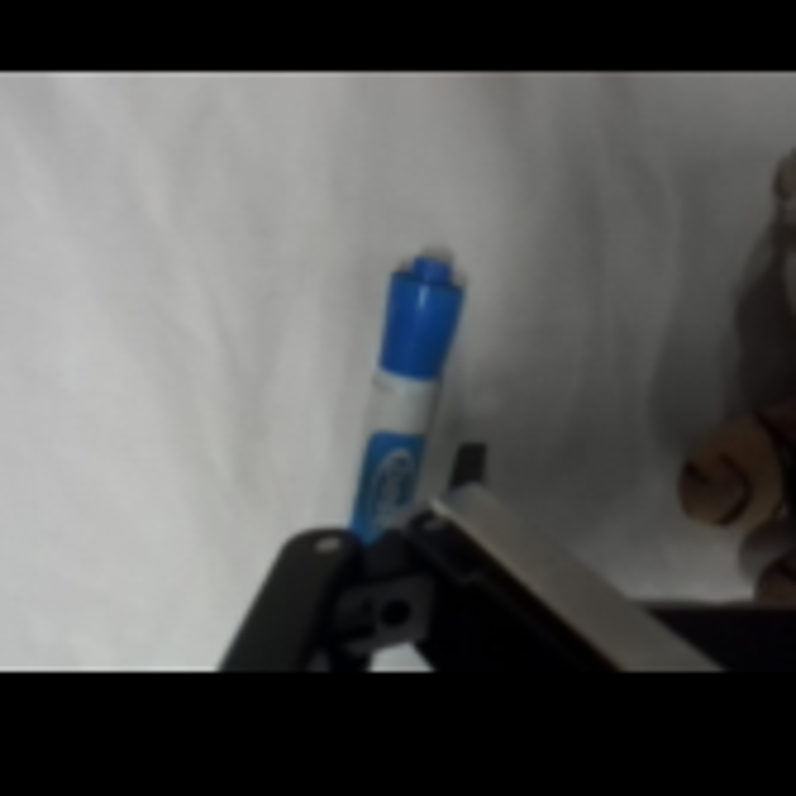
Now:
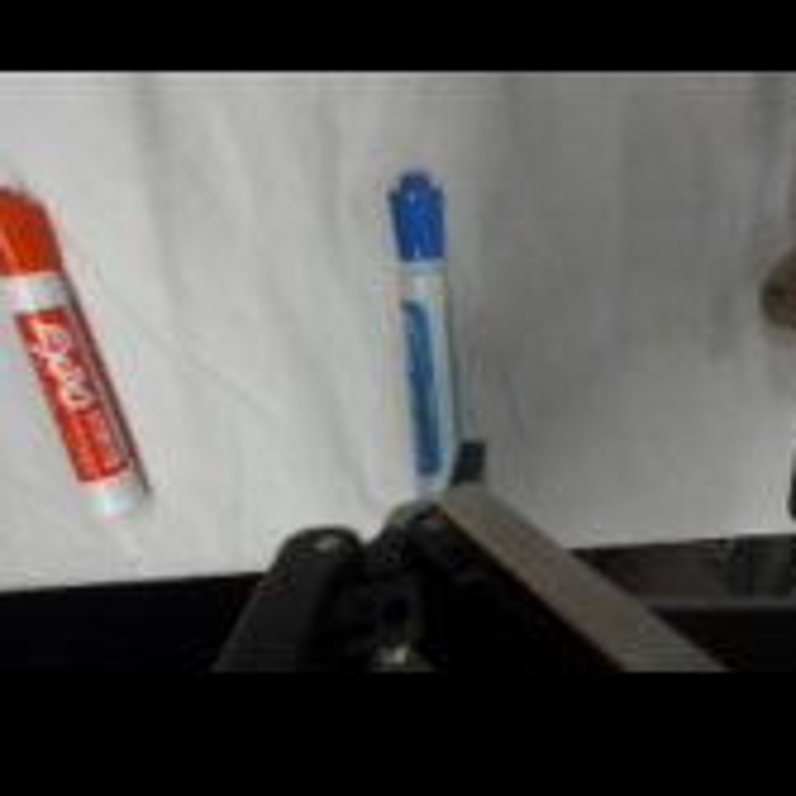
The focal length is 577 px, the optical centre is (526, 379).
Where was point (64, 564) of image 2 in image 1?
out of view
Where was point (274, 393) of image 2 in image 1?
out of view
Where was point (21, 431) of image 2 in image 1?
out of view
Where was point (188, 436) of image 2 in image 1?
out of view
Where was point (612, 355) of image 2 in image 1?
hidden
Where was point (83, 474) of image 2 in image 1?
out of view
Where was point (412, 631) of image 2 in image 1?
on the gripper
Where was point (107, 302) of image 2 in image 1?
out of view
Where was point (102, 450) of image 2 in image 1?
out of view
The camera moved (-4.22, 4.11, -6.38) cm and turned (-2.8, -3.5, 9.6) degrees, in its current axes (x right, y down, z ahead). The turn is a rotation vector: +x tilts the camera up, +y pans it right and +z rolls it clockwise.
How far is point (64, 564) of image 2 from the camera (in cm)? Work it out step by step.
Match in image 1: out of view, so can't triangulate
Estimated depth ≈ 24.5 cm
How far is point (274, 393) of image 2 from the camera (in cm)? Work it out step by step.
Match in image 1: out of view, so can't triangulate
Estimated depth ≈ 23.0 cm
